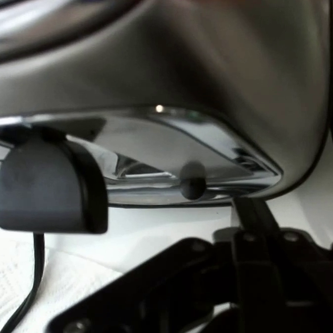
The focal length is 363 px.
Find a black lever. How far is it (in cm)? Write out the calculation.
Location: (46, 190)
Edges: (49, 140), (49, 232)
Apparent size = 232 - 140 = 92 px
Actual size ≈ 2.8 cm
Depth = focal length * actual size / apparent size = 363 * 2.8 / 92 = 11.0 cm
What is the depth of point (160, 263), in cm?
11.1
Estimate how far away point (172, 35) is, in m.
0.06
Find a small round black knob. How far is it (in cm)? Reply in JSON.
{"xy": [193, 186], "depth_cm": 17.9}
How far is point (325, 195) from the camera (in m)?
0.21
